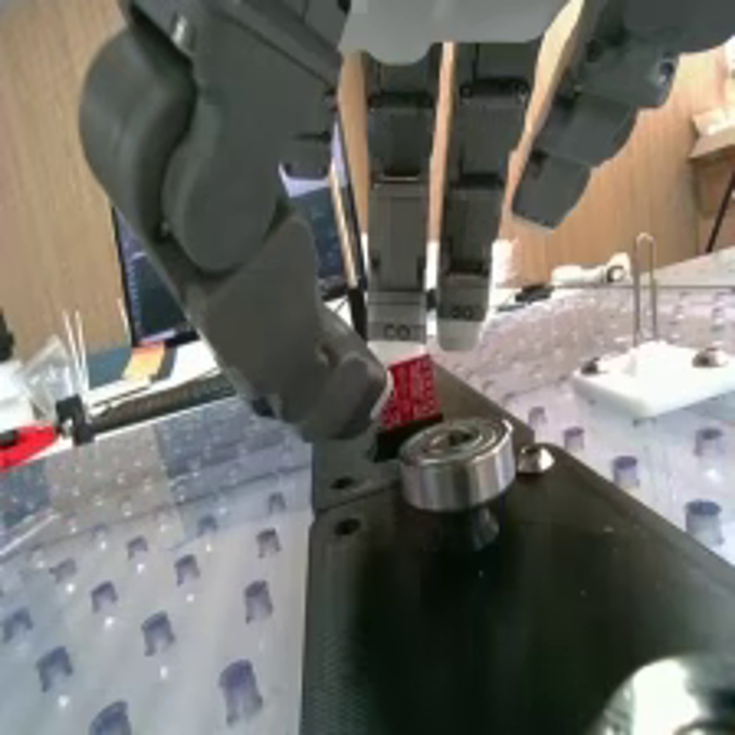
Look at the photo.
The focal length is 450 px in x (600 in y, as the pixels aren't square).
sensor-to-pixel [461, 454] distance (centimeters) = 8.7
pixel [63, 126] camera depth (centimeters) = 245.2
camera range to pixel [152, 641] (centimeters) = 10.6
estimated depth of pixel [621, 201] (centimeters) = 264.9
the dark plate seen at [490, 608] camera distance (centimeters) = 7.5
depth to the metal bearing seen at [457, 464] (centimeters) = 8.5
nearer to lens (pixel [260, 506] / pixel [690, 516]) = pixel [690, 516]
